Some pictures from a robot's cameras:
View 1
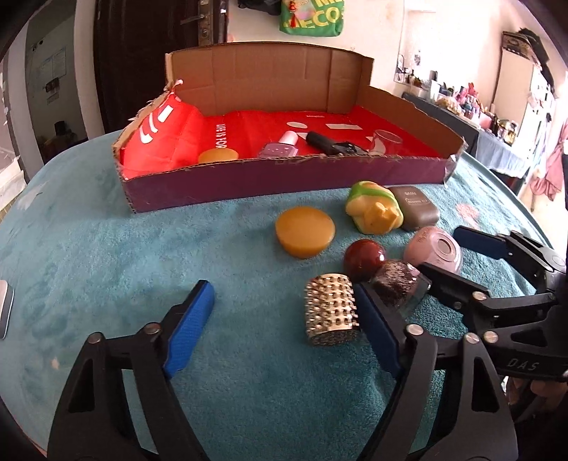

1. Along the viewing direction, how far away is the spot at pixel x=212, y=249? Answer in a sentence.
The image puts the spot at pixel x=212, y=249 at a depth of 139 mm.
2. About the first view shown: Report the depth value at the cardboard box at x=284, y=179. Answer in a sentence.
Seen from the camera, the cardboard box at x=284, y=179 lies at a depth of 168 mm.
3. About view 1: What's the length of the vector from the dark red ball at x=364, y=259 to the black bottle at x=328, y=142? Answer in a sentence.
A string stretched from the dark red ball at x=364, y=259 to the black bottle at x=328, y=142 would measure 160 mm.
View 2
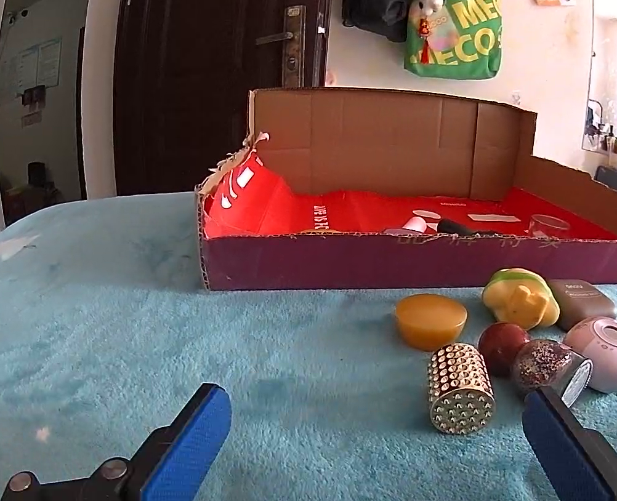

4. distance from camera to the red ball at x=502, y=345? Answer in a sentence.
By my estimate, the red ball at x=502, y=345 is 151 mm from the camera.
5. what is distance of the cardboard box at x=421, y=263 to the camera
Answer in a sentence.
In this image, the depth of the cardboard box at x=421, y=263 is roughly 229 mm.
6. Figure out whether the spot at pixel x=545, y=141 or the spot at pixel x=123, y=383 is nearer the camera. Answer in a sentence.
Between the spot at pixel x=123, y=383 and the spot at pixel x=545, y=141, the one closer to the camera is the spot at pixel x=123, y=383.
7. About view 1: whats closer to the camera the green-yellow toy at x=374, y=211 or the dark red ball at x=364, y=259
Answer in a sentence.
Of the two, the green-yellow toy at x=374, y=211 and the dark red ball at x=364, y=259, the one nearest the camera is the dark red ball.
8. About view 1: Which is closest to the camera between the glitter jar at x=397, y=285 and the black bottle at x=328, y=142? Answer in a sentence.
Of the glitter jar at x=397, y=285 and the black bottle at x=328, y=142, the camera is closer to the glitter jar.
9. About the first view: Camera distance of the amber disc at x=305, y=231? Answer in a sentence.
Measured from the camera, the amber disc at x=305, y=231 is 134 mm away.
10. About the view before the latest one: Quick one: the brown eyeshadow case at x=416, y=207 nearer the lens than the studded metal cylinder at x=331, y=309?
no
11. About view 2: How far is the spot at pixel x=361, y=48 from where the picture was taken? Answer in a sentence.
Along the camera's viewing axis, the spot at pixel x=361, y=48 is 1158 mm out.
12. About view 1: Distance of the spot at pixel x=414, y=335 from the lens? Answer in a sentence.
The estimated depth of the spot at pixel x=414, y=335 from the camera is 62 mm.
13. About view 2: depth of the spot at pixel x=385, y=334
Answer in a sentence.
The z-distance from the camera to the spot at pixel x=385, y=334 is 194 mm.
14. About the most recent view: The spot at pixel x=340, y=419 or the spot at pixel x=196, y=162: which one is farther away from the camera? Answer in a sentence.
In terms of distance to the camera, between the spot at pixel x=340, y=419 and the spot at pixel x=196, y=162 the larger belongs to the spot at pixel x=196, y=162.
